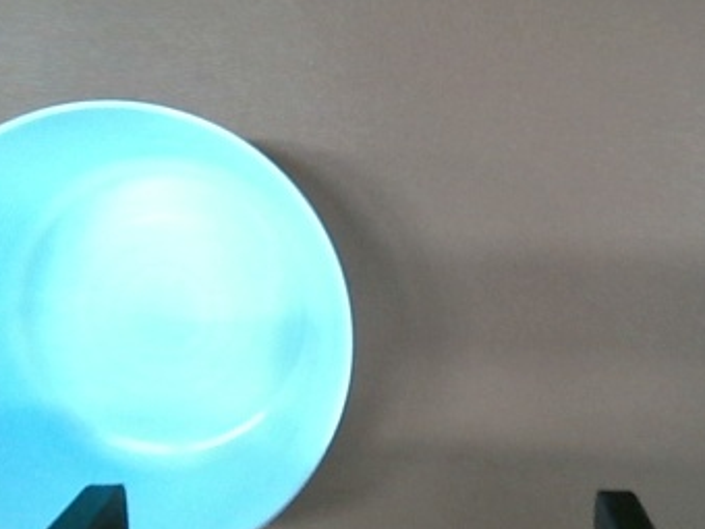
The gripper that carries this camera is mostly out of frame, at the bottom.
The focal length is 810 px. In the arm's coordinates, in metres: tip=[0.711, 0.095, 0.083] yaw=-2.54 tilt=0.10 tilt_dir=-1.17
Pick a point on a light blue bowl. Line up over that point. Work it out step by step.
Light blue bowl: at (110, 295)
Going straight down, the gripper lands at: (379, 407)
Error right in the image ≈ -0.078 m
Error up in the image ≈ 0.037 m
Image right, in the arm's axes = (cos(yaw), sin(yaw)) = (cos(-2.54), sin(-2.54)) = (-0.824, -0.566)
Image up, in the arm's axes = (-sin(yaw), cos(yaw)) = (0.566, -0.824)
Move = error right · image right + error up · image up = -0.078 · (-0.824, -0.566) + 0.037 · (0.566, -0.824) = (0.085, 0.014) m
Target = tip + move = (0.711, 0.095) + (0.085, 0.014) = (0.796, 0.109) m
Distance to move = √(0.085² + 0.014²) = 0.086 m
Lined up before moving (within 0.02 m)? 0.086 ≥ 0.02, so no
